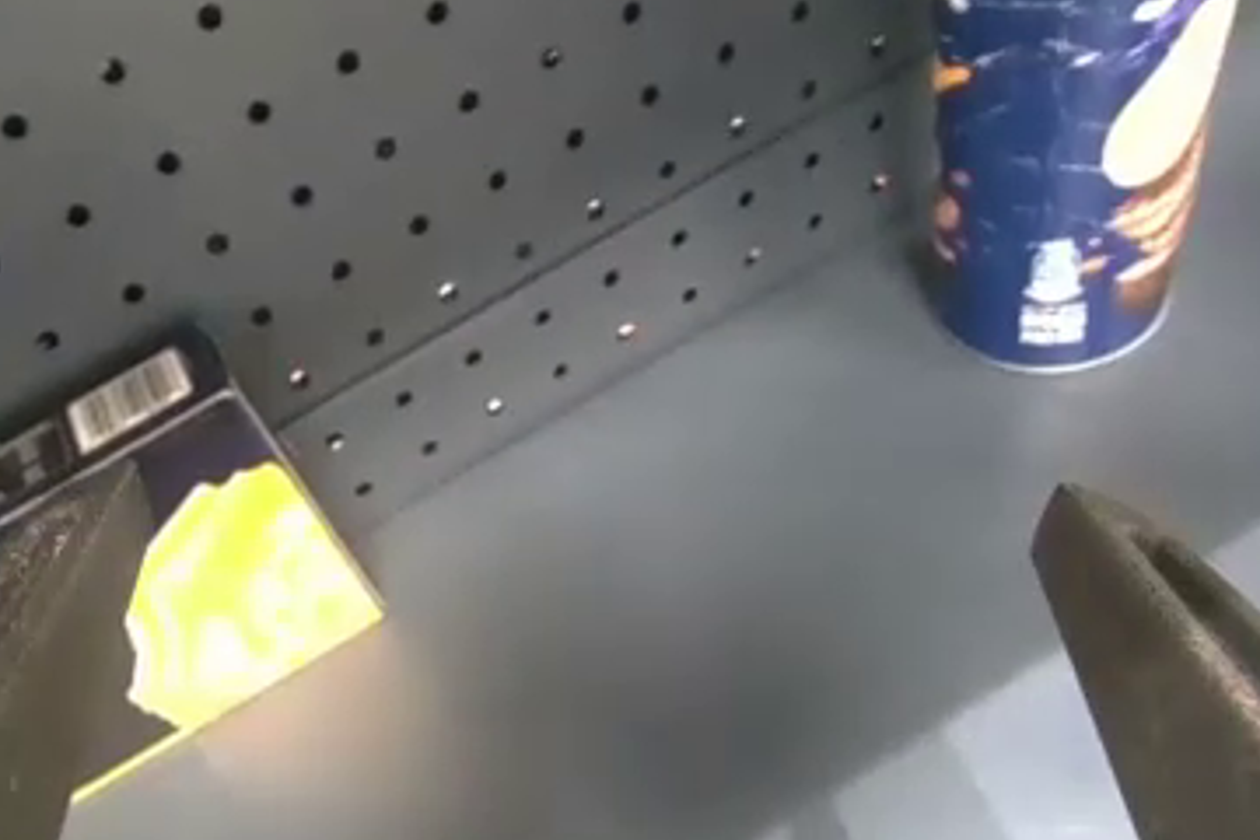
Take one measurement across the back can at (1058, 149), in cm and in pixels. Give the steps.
Physical size ~ 6.5 cm
Edges: (936, 142), (1201, 159)
Apparent size = sqrt((1201 - 936)**2 + (159 - 142)**2) = 266 px
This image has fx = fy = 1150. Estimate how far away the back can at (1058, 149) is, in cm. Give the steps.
Distance from the camera = focal length * physical size / apparent size = 1150 * 6.5 / 266 = 28.1 cm
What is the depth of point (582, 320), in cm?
36.3
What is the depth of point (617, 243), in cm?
34.9
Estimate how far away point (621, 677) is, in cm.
32.5
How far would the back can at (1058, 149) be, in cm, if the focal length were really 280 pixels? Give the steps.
Distance from the camera = focal length * physical size / apparent size = 280 * 6.5 / 266 = 6.8 cm
